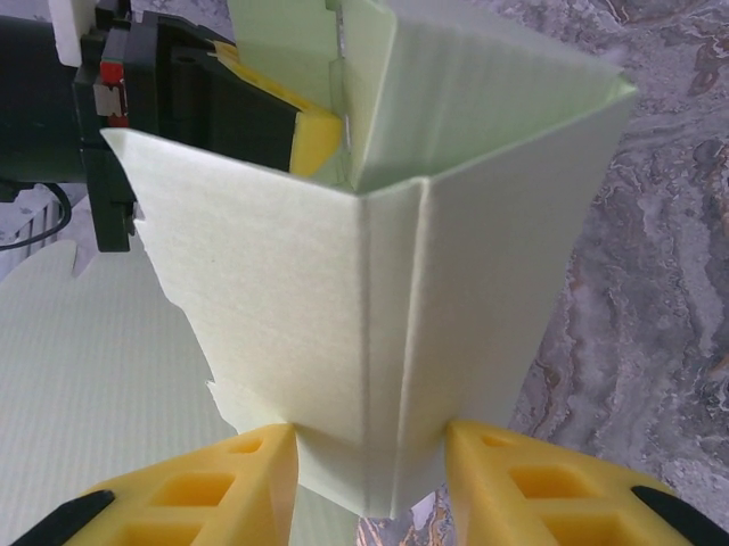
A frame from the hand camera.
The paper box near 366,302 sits 4.1 centimetres from the gripper's fingertips.
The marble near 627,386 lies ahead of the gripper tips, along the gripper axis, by 9.1 centimetres.
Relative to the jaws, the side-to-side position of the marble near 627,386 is 11.9 centimetres right.
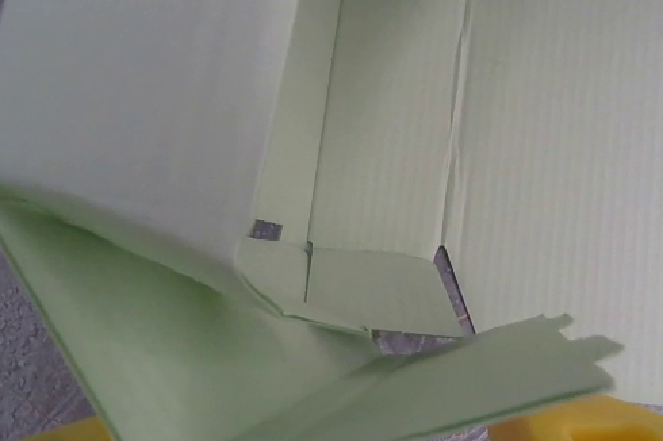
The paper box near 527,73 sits 12.5 centimetres from the gripper's fingertips.
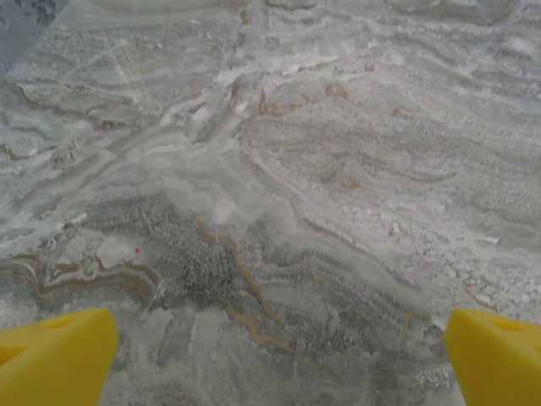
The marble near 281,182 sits 9.3 centimetres from the gripper's fingertips.
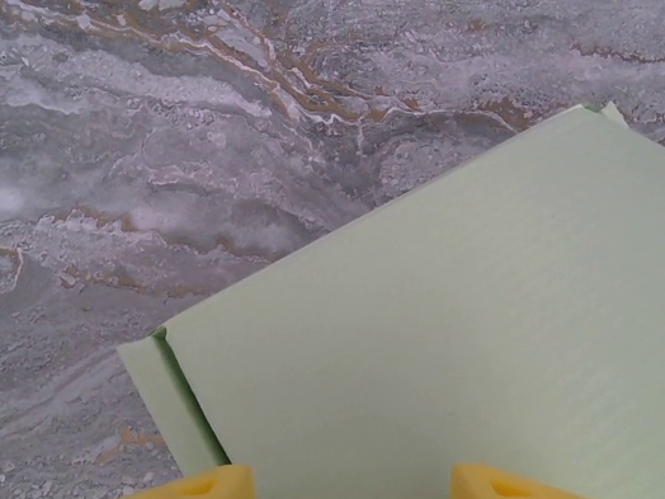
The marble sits 13.6 centimetres from the gripper's fingertips.
